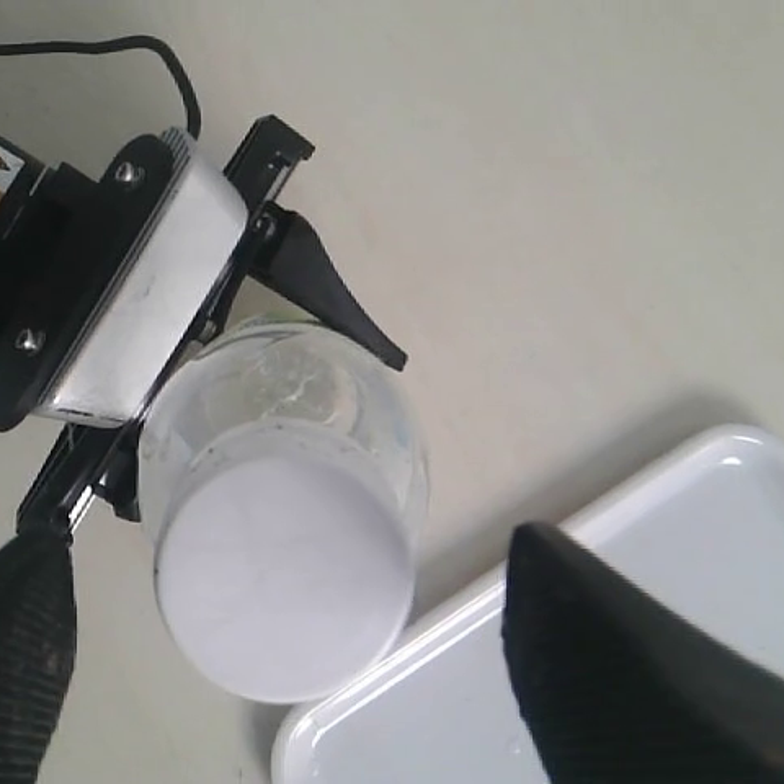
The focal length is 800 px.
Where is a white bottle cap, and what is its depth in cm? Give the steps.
Position in the image: (281, 577)
Opposite edges: (183, 649), (380, 501)
Apparent size = √((380 - 183)² + (649 - 501)²) = 246 px
Real size ≈ 3.5 cm
Depth = focal length · real size / apparent size = 800 · 3.5 / 246 = 11.4 cm
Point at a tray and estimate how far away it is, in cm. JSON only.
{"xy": [449, 719], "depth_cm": 33.4}
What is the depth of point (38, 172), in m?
0.24
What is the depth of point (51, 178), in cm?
23.9
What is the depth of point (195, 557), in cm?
11.4
